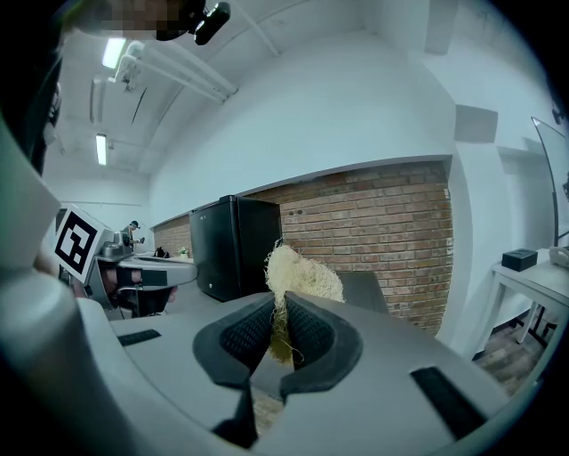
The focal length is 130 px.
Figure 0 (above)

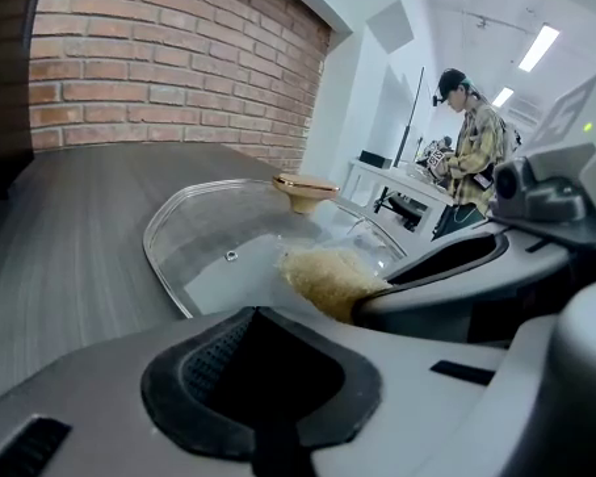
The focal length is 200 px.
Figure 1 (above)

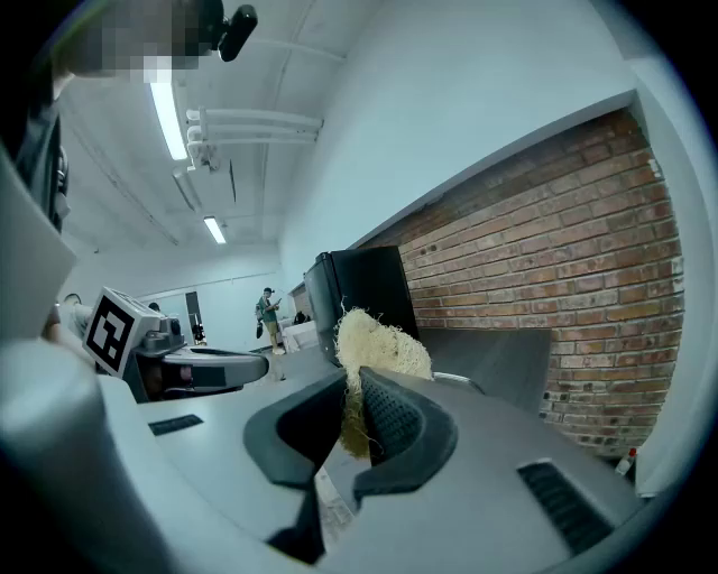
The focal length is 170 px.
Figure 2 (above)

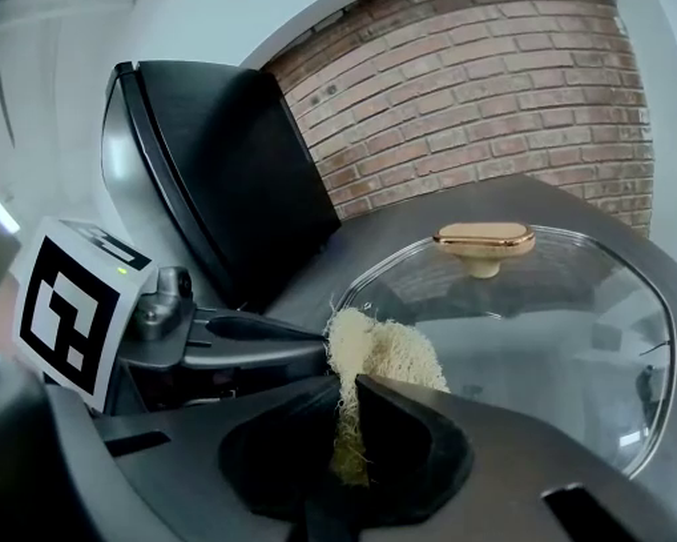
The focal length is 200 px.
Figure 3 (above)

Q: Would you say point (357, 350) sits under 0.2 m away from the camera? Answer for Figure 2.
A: Yep
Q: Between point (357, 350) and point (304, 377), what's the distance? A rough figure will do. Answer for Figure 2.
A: approx 0.71 m
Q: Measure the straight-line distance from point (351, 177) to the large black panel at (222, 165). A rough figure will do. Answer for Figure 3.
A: I'd say 0.48 m.
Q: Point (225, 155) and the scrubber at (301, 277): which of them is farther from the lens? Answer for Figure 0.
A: The farther one is point (225, 155).
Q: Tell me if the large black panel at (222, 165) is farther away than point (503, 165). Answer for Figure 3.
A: Nope
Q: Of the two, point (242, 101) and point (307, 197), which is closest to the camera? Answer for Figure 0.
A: Point (307, 197), it seems.
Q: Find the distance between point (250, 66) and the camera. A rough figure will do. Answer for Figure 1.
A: About 0.55 m from the camera.
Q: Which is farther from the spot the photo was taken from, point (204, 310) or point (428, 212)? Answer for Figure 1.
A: Point (428, 212) is the farther one.
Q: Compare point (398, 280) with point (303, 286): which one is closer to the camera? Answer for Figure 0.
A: Point (303, 286) is in front.
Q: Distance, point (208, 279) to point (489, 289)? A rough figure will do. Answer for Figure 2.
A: 4.84 m or so.
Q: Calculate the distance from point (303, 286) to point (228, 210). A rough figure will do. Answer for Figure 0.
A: approx 0.48 m
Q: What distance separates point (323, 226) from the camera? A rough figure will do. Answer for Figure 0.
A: Close to 0.92 m.
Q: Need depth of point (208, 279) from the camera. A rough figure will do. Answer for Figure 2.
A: It's about 3.20 m away.
